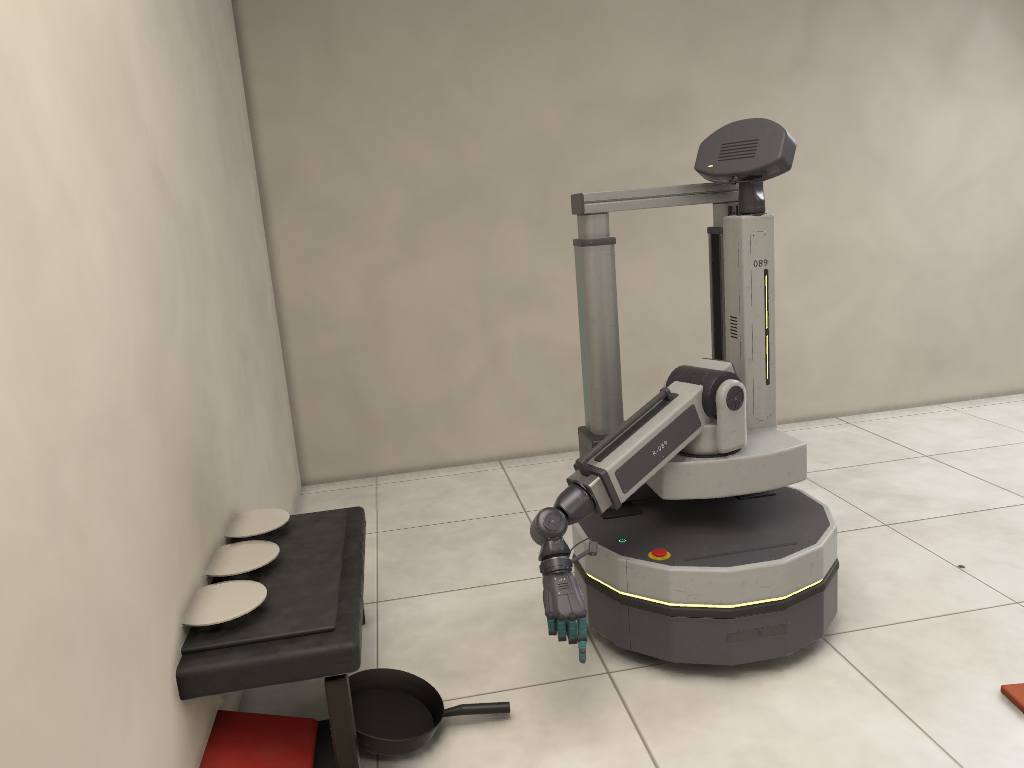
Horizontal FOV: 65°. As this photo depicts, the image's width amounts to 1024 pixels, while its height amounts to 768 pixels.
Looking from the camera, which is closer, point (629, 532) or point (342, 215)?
point (629, 532)

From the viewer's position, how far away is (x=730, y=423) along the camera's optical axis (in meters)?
1.740

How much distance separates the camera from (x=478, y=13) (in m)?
2.935

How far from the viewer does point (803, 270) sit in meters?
3.344

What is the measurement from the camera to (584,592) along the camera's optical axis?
6.146ft

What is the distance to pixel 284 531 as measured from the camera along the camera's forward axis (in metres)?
1.864

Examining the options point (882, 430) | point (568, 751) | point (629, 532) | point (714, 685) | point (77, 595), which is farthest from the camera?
point (882, 430)

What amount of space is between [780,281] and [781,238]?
0.582 ft

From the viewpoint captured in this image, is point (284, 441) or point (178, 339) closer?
point (178, 339)

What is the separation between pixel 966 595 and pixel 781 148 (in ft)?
3.837

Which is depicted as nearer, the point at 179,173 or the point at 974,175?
the point at 179,173

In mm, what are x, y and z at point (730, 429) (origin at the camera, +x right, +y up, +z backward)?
(478, -100, -1743)

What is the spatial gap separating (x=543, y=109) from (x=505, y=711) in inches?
88.04

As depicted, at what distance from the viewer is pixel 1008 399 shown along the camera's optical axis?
3562 millimetres

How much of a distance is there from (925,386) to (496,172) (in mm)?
2127

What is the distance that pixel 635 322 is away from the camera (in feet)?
10.719

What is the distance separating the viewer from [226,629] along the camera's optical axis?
142.4cm

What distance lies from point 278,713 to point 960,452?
252.1cm

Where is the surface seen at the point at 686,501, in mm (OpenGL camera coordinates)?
(440, -296, -2009)

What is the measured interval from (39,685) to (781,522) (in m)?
1.493

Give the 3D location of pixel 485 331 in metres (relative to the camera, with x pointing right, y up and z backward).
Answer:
(-0.105, 0.209, -3.172)

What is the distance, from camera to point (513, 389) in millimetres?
3238

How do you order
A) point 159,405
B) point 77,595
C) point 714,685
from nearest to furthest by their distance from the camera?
point 77,595, point 159,405, point 714,685
